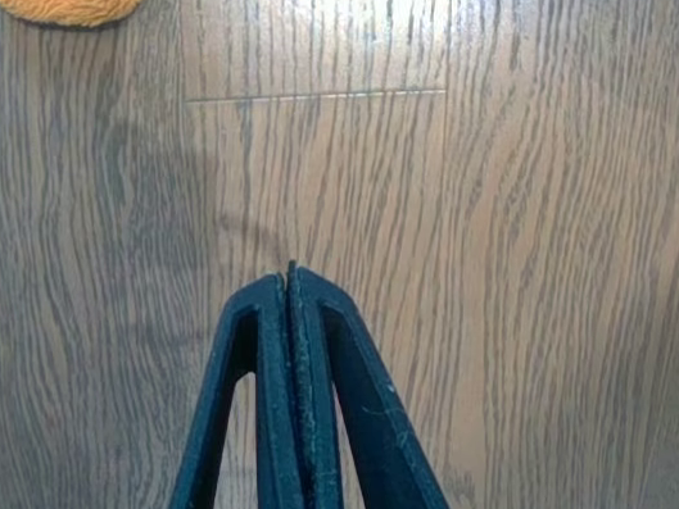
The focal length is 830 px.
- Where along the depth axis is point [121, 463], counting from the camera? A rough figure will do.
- Somewhere near 18 in.
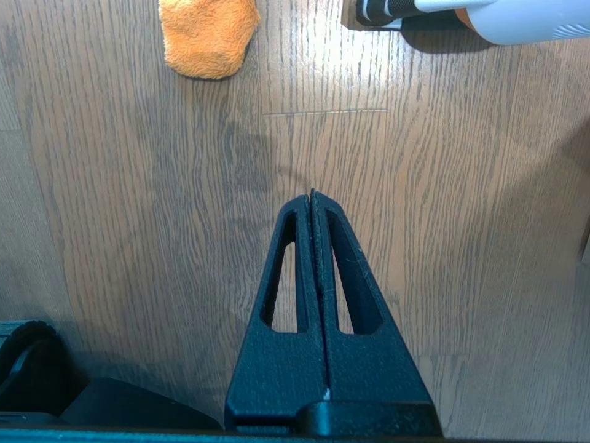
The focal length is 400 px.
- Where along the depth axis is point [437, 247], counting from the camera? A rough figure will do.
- Somewhere near 19 in.
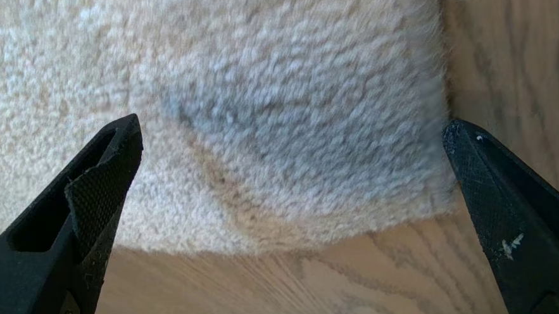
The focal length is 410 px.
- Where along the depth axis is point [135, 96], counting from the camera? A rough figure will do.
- Somewhere near 5 in.
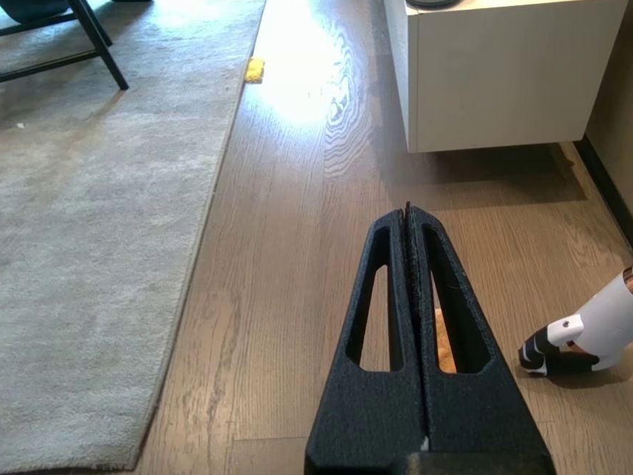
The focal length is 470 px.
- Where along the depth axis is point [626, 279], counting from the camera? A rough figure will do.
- Somewhere near 23 in.
